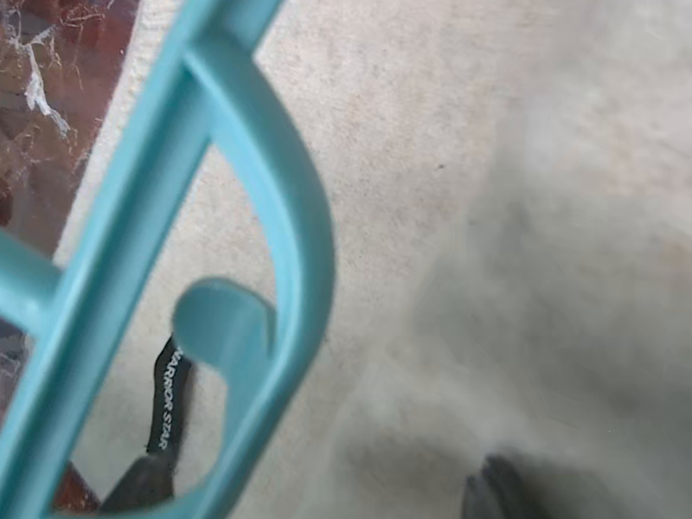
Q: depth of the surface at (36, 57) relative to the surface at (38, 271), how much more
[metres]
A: 0.310 meters
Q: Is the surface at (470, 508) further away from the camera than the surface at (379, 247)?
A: no
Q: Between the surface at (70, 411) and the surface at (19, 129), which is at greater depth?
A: the surface at (19, 129)
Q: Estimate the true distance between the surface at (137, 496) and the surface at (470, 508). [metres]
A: 0.052 meters
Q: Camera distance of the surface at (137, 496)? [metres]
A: 0.087 meters
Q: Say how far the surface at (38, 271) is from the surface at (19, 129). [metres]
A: 0.380 meters
